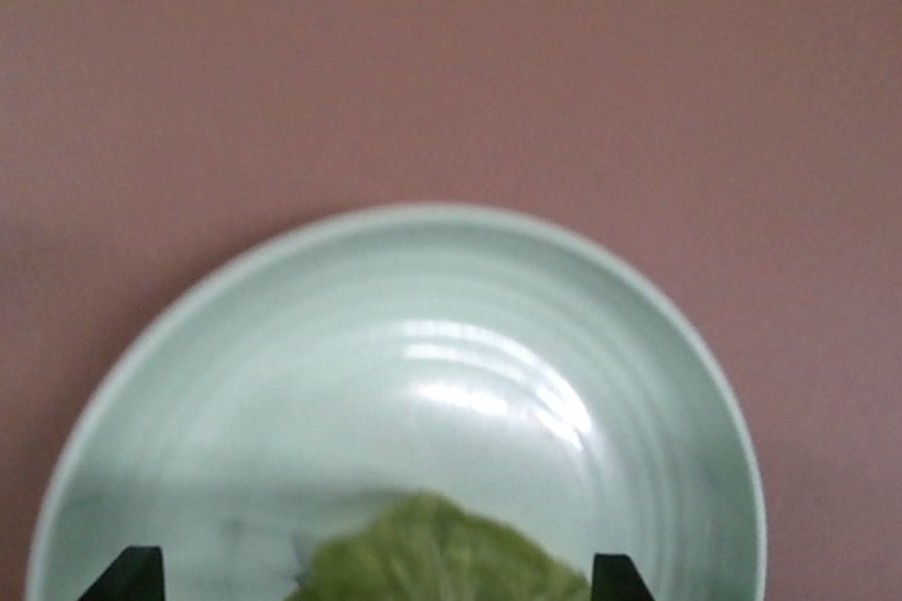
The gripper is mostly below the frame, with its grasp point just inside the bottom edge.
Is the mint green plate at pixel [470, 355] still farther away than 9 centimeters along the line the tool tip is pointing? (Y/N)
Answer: N
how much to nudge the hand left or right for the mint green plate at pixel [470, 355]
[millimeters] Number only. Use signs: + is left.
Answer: -23
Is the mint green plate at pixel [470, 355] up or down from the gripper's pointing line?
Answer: up
